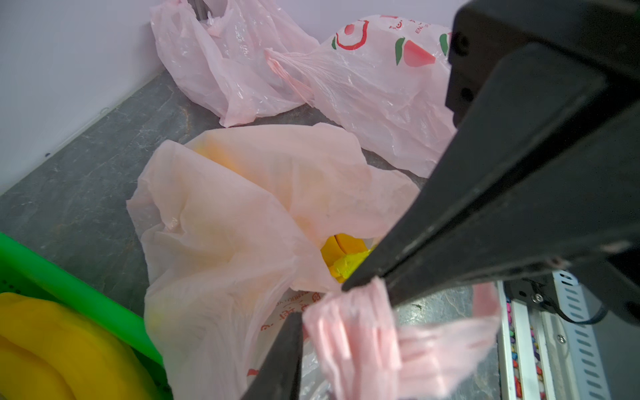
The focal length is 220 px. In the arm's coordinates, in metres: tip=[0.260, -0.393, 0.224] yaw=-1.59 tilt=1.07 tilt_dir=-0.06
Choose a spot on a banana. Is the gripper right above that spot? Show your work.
Banana: at (101, 370)
Going straight down, the gripper lands at: (308, 347)
Offset right in the image ≈ -0.154 m
Offset up in the image ≈ -0.017 m
Image right, in the arm's axes = (cos(yaw), sin(yaw)) = (cos(-1.59), sin(-1.59)) = (-0.019, -1.000)
Image up, in the arm's axes = (-sin(yaw), cos(yaw)) = (1.000, -0.019)
Move = offset right * image right + offset up * image up = -0.154 * (-0.019, -1.000) + (-0.017) * (1.000, -0.019) = (-0.014, 0.154) m
New position = tip + move = (0.260, -0.393) + (-0.014, 0.154) = (0.246, -0.239) m
Length of the move = sqrt((-0.014)^2 + 0.154^2) = 0.155 m
Lined up (within 0.02 m)? 0.155 >= 0.02, so no
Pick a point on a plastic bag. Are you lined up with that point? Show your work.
Plastic bag: at (374, 77)
Going straight down, the gripper lands at: (308, 347)
Offset right in the image ≈ 0.087 m
Offset up in the image ≈ 0.333 m
Image right, in the arm's axes = (cos(yaw), sin(yaw)) = (cos(-1.59), sin(-1.59)) = (-0.019, -1.000)
Image up, in the arm's axes = (-sin(yaw), cos(yaw)) = (1.000, -0.019)
Move = offset right * image right + offset up * image up = 0.087 * (-0.019, -1.000) + 0.333 * (1.000, -0.019) = (0.331, -0.093) m
New position = tip + move = (0.260, -0.393) + (0.331, -0.093) = (0.591, -0.486) m
Length of the move = sqrt(0.331^2 + (-0.093)^2) = 0.344 m
Lined up (within 0.02 m)? 0.344 >= 0.02, so no
